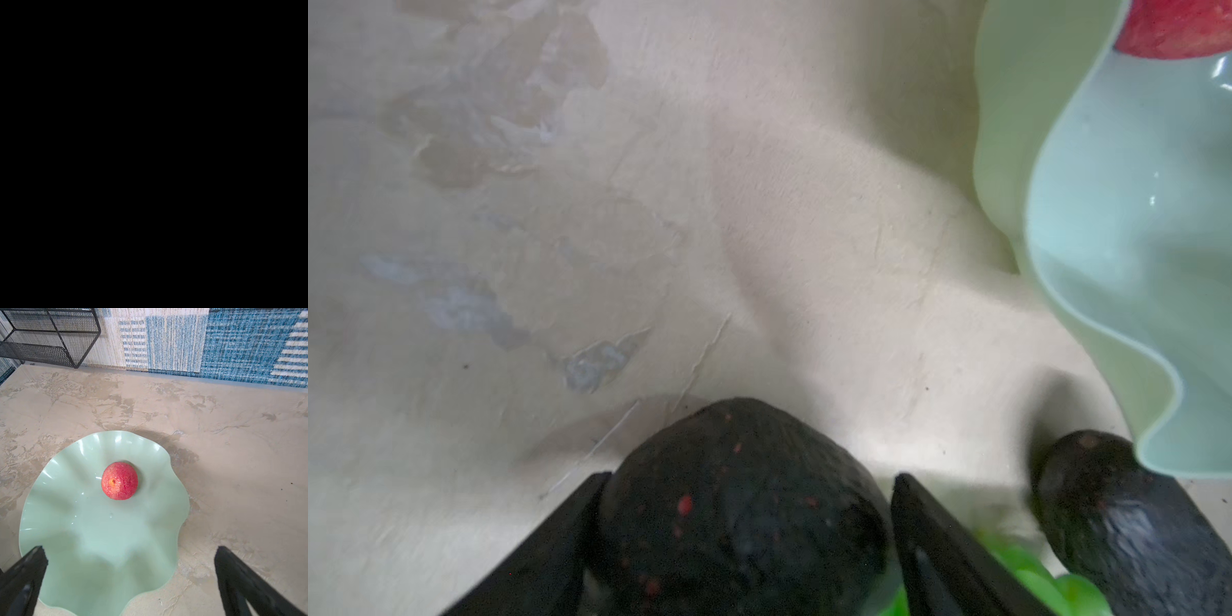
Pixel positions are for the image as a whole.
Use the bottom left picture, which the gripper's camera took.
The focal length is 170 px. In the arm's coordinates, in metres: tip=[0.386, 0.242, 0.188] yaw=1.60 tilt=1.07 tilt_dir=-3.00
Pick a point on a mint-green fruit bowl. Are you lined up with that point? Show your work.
Mint-green fruit bowl: at (99, 534)
Where the gripper would land if lowered straight down: (150, 571)
Offset right in the picture ≈ -0.080 m
Offset up in the picture ≈ 0.049 m
Picture right, in the arm's axes = (cos(yaw), sin(yaw)) = (cos(1.60), sin(1.60)) = (-0.029, 1.000)
Picture up, in the arm's axes = (-sin(yaw), cos(yaw)) = (-1.000, -0.029)
Move = offset right × picture right + offset up × picture up = -0.080 × (-0.029, 1.000) + 0.049 × (-1.000, -0.029) = (-0.047, -0.081) m
Target = tip + move = (0.386, 0.242) + (-0.047, -0.081) = (0.339, 0.161) m
Length of the move = √((-0.047)² + (-0.081)²) = 0.094 m
Lined up (within 0.02 m)? 0.094 ≥ 0.02, so no
